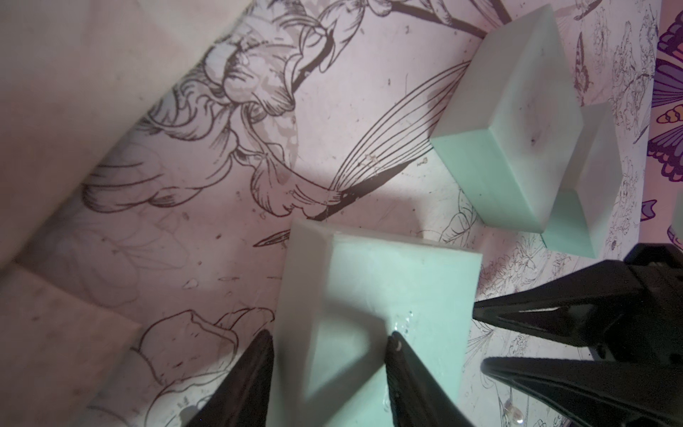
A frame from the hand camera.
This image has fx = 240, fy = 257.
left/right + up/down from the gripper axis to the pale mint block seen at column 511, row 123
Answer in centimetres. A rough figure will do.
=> 9 right; 7 up
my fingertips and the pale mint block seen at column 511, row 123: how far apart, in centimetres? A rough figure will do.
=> 14
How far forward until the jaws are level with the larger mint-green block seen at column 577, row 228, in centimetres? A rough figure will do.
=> 11
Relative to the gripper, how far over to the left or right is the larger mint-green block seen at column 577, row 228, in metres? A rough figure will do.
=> 0.21 right
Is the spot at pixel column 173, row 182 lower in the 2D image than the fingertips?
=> no
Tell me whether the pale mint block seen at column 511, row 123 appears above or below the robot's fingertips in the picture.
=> above
